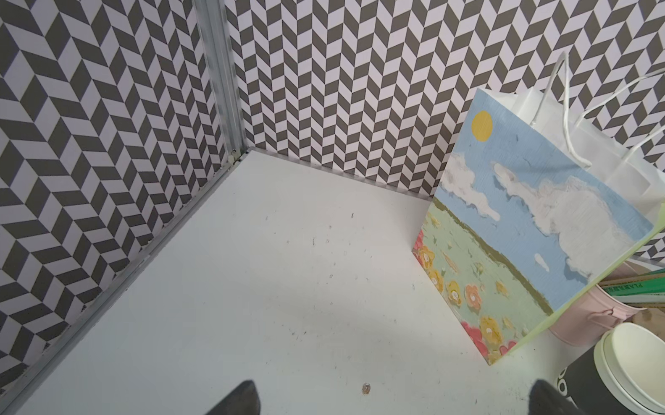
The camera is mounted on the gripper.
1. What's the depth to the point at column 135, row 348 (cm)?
35.9 cm
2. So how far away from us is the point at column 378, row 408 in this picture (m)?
0.311 m
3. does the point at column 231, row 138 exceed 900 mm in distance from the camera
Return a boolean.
False
